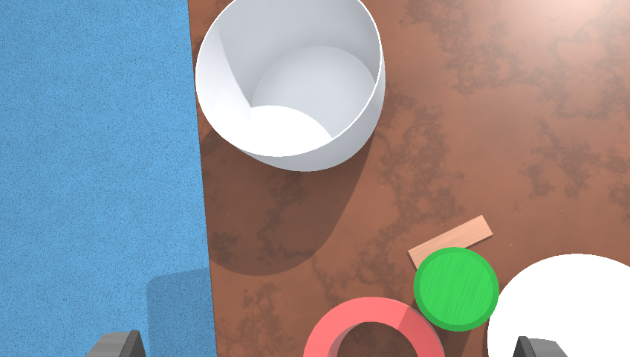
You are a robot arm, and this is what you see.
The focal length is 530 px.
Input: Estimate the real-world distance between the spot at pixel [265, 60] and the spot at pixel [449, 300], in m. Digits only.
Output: 0.315
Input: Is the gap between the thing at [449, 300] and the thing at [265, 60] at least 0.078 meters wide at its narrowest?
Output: yes
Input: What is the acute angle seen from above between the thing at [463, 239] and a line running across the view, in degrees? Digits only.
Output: 25
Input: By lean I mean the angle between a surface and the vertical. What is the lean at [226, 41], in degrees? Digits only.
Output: 3
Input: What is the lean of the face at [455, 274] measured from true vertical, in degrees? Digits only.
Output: 90
